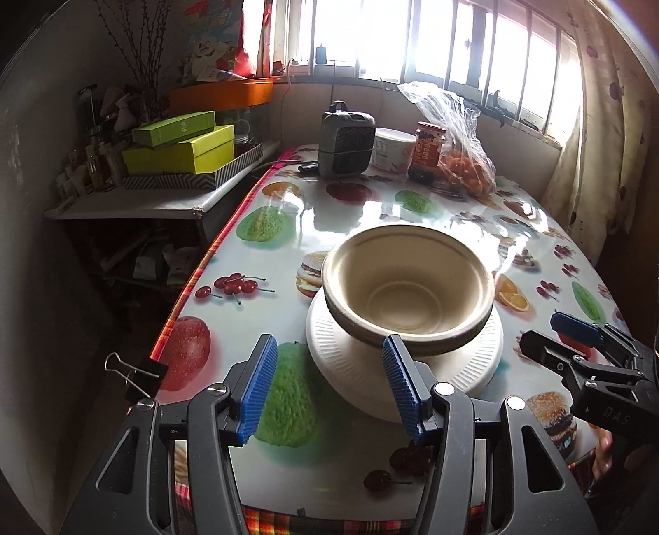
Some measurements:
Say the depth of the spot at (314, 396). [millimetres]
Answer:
About 181 mm.
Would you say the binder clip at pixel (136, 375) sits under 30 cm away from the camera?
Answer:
yes
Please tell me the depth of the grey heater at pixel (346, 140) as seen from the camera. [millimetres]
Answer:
411 mm, roughly.
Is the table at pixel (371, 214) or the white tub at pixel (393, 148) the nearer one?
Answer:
The table sits closer.
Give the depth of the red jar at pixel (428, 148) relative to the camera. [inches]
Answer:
The depth is 17.8 in.
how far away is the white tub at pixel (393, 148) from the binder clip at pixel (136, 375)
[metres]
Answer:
Somewhere around 0.587 m.
